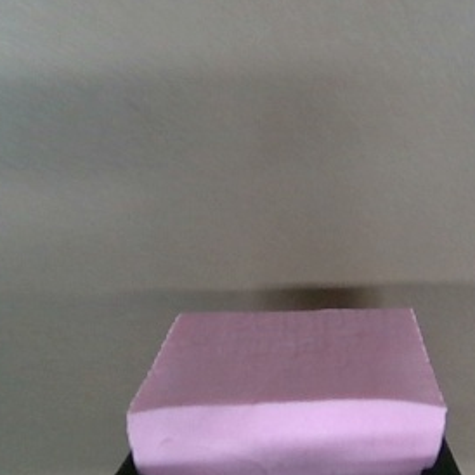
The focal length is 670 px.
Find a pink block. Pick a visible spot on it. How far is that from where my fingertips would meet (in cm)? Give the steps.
Where the fingertips would meet: at (294, 444), depth ~ 16.4 cm
Pink block: at (286, 430), depth ~ 13.3 cm
Ahead = object depth - fingertip depth = 13.3 - 16.4 = -3.1 cm
Right of the fingertips ~ 0.0 cm
Down from the fingertips ~ -1.4 cm
Total distance = sqrt(ahead**2 + right**2 + down**2) = sqrt((-3.1)**2 + 0.0**2 + (-1.4)**2) = 3.4 cm
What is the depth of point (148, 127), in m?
0.20
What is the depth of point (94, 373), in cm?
22.0
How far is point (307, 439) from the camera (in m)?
0.13
